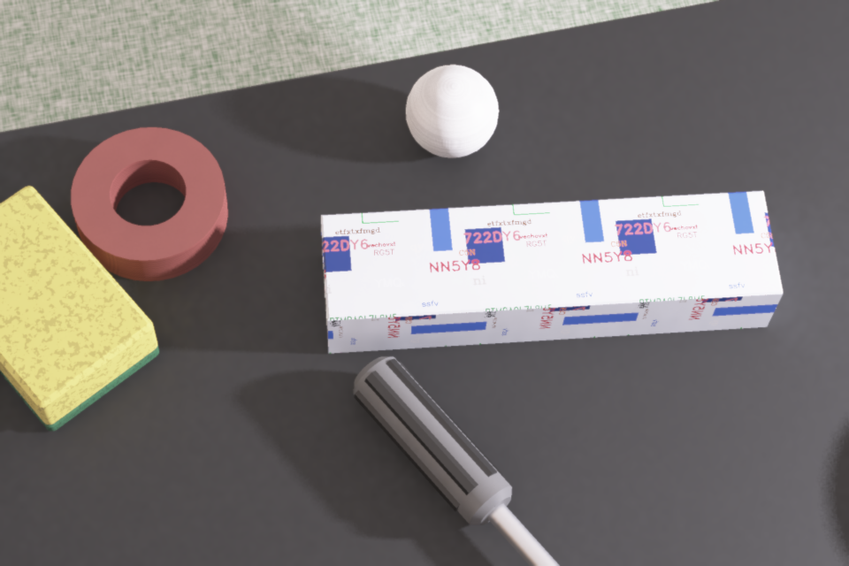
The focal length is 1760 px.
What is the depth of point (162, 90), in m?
1.871
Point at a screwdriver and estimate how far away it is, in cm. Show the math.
Position in the image: (442, 452)
Edge pixels: (436, 489), (480, 450)
Size in pixels = √((480 - 436)² + (489 - 450)²) = 59 px
True size ≈ 2.3 cm
Distance from the camera = focal length · true size / size in pixels = 1760 · 2.3 / 59 = 68.6 cm
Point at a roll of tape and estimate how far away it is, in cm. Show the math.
Position in the image: (133, 169)
Edge pixels: (131, 130), (168, 278)
Size in pixels = √((168 - 131)² + (278 - 130)²) = 153 px
True size ≈ 6.7 cm
Distance from the camera = focal length · true size / size in pixels = 1760 · 6.7 / 153 = 77.1 cm
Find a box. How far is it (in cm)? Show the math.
Position in the image: (548, 271)
Edge pixels: (325, 284), (775, 257)
Size in pixels = √((775 - 325)² + (284 - 257)²) = 451 px
True size ≈ 18.4 cm
Distance from the camera = focal length · true size / size in pixels = 1760 · 18.4 / 451 = 71.8 cm
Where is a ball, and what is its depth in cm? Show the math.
Position in the image: (452, 111)
Edge pixels: (406, 111), (497, 111)
Size in pixels = 497 - 406 = 91 px
True size ≈ 3.9 cm
Distance from the camera = focal length · true size / size in pixels = 1760 · 3.9 / 91 = 75.4 cm
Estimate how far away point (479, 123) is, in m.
0.746
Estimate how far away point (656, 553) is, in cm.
69.6
